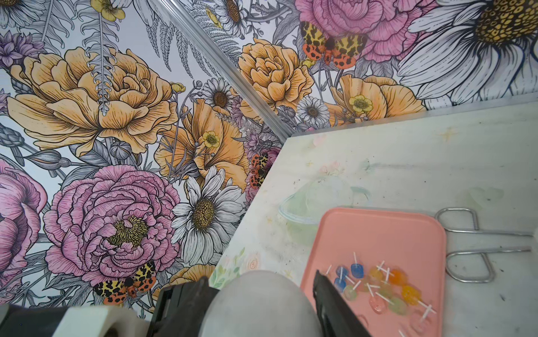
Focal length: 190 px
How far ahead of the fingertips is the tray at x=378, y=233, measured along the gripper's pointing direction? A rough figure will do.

22 centimetres.

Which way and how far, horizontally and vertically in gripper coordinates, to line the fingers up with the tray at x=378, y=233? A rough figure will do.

22 centimetres to the right; 16 centimetres down.

